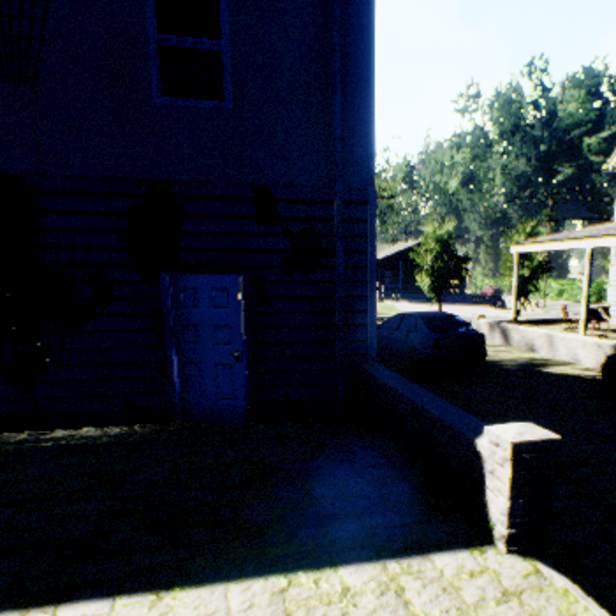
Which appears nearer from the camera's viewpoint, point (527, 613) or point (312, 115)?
point (527, 613)

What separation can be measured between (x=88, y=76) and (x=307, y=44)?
296cm

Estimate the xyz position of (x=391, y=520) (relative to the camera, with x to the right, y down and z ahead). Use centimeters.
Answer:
(78, 197, 491)

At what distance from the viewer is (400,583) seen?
3.82 m

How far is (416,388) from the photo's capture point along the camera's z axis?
22.3 ft

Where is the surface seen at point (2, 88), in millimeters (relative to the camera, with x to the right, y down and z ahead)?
(-3779, -2660, 8295)

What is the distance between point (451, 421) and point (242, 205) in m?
4.84

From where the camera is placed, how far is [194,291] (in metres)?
8.54

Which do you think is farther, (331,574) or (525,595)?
(331,574)

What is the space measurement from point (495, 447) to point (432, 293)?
34.6 meters

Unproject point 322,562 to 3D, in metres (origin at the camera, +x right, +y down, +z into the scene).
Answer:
(0.12, 2.02, 4.20)

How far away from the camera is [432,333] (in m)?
15.0

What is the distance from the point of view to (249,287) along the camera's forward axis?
8.84 m

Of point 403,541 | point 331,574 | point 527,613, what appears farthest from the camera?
point 403,541

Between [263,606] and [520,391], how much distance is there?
34.6ft

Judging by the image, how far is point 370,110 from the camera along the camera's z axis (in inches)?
354

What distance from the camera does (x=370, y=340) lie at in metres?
9.14

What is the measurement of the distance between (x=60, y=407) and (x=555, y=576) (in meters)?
7.19

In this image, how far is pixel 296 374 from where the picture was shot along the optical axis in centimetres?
901

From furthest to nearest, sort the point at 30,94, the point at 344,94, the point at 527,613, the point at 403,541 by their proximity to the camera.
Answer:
the point at 344,94, the point at 30,94, the point at 403,541, the point at 527,613

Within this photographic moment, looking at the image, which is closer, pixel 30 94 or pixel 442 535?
pixel 442 535

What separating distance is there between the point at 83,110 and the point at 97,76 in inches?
18.5

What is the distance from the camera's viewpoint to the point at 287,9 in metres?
8.75
